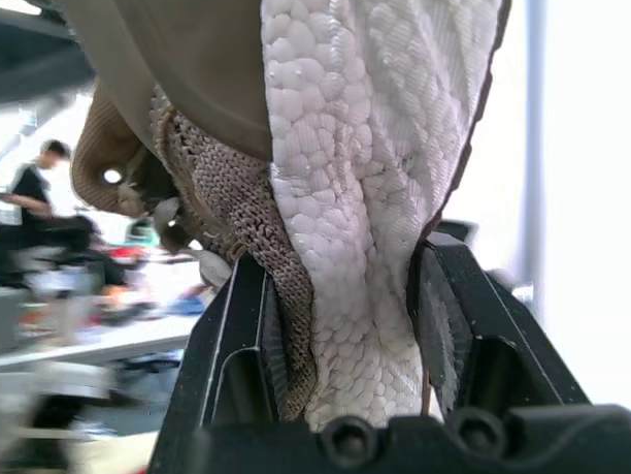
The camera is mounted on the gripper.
depth at point 428,309 (inches)	3.3
point 326,90 / point 428,309 distance (inches)	1.9
point 346,10 distance to camera (inches)	2.5
point 254,254 z distance from camera (inches)	3.1
depth at point 299,34 (inches)	2.5
